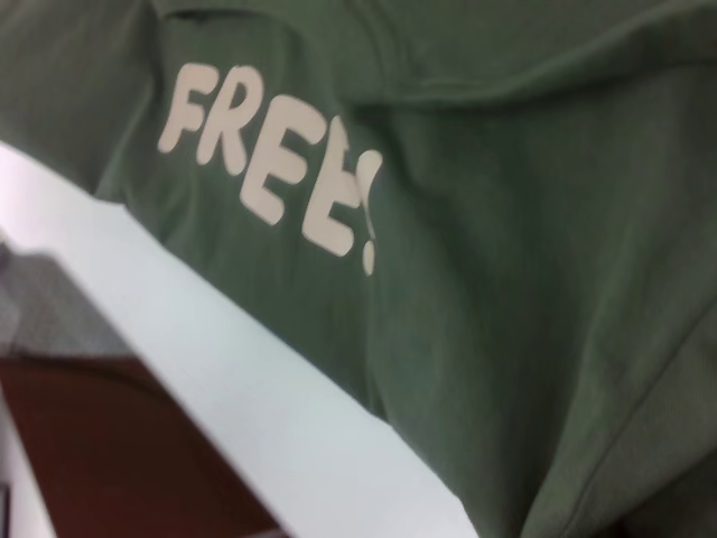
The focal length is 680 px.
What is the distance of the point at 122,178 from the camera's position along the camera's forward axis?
1.286ft

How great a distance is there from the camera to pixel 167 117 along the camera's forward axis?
0.385 m

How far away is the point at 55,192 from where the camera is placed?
0.463m

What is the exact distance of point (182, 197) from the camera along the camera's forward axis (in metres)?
0.368

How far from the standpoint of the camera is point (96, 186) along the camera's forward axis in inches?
16.71

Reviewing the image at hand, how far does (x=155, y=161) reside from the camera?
0.387 meters

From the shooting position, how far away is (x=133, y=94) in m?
0.402
